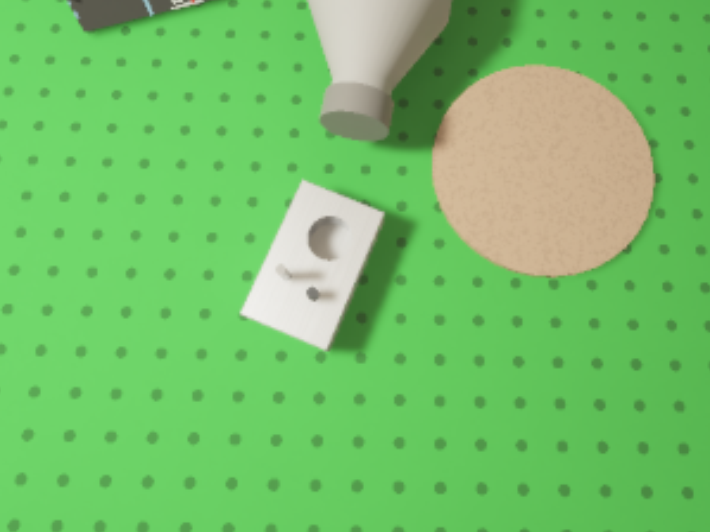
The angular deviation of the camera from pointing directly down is 10°.
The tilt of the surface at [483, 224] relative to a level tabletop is 0°.
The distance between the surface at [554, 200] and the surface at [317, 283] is 5 in.
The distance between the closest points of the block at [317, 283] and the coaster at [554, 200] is 1 in.
